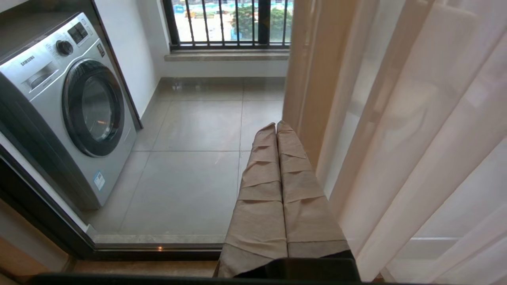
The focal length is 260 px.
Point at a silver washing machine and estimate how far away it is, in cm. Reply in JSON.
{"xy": [58, 70], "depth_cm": 102.2}
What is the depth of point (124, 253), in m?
1.17
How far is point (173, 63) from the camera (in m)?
2.13
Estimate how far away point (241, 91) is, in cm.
212.4
